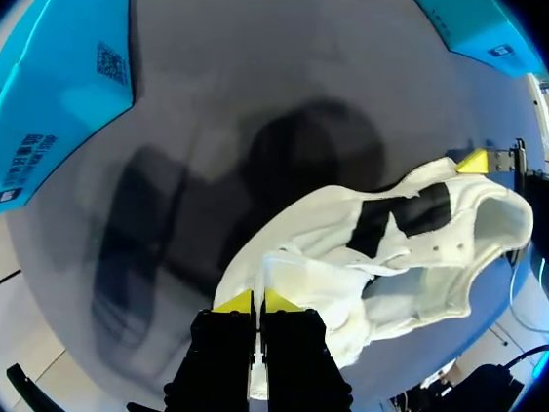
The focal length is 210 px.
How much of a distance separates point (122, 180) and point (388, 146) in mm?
264

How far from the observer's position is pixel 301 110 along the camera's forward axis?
16.2 centimetres

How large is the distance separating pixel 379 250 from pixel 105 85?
9.73 inches

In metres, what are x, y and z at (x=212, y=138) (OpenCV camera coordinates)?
(-0.053, -0.058, 0.164)

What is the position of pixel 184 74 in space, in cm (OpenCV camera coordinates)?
(-8.1, -12.5, 15.2)

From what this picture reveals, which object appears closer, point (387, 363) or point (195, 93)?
point (195, 93)

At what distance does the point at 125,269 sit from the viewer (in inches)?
7.27

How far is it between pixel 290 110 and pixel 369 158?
0.082 metres

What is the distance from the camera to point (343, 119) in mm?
164

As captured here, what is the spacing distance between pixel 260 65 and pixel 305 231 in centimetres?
14.7

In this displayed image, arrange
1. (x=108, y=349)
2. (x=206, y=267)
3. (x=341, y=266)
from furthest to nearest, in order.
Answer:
(x=108, y=349), (x=206, y=267), (x=341, y=266)

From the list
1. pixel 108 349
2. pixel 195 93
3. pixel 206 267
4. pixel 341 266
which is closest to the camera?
pixel 341 266

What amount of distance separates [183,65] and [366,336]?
0.291 meters

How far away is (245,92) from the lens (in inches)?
6.21

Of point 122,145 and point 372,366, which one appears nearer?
point 122,145

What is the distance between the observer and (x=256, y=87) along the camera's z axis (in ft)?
0.516

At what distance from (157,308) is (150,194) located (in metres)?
0.137

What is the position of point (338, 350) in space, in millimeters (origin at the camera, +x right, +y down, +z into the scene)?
(54, 113, 129)

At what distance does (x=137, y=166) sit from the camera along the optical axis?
0.166 m

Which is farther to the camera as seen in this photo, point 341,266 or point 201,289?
point 201,289

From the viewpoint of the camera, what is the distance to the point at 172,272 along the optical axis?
185mm

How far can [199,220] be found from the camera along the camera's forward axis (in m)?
0.176

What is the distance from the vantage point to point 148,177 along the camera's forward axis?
168mm
